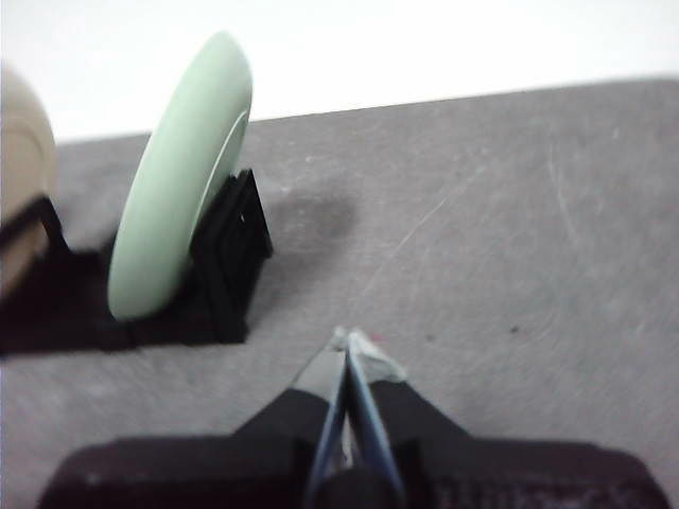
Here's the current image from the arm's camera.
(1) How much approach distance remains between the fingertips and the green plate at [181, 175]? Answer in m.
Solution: 0.130 m more.
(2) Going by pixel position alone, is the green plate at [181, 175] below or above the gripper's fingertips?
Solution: The green plate at [181, 175] appears above the gripper's fingertips in the camera image.
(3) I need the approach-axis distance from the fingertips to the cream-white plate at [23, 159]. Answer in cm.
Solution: Around 24.5 cm forward.
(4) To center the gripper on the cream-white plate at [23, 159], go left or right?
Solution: Left.
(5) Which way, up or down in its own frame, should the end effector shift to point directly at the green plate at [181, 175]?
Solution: It's up.
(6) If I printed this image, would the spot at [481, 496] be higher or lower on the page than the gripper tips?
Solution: In the image, the spot at [481, 496] appears lower than the gripper tips.
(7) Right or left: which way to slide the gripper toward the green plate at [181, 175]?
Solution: That's left.
